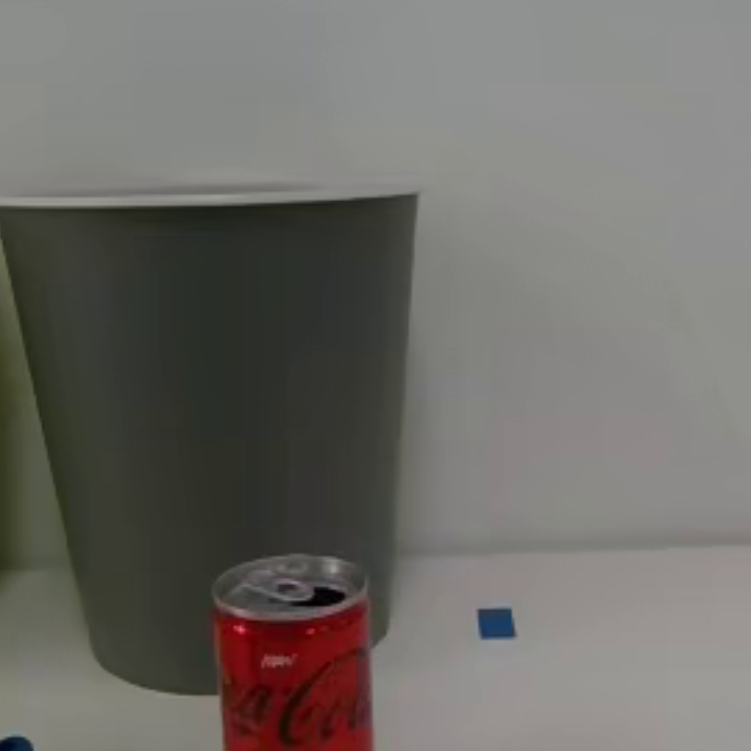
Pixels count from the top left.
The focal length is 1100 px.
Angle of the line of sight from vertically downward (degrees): 78
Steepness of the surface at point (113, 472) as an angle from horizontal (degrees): 83
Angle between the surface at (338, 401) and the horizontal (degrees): 82
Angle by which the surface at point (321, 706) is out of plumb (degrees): 1
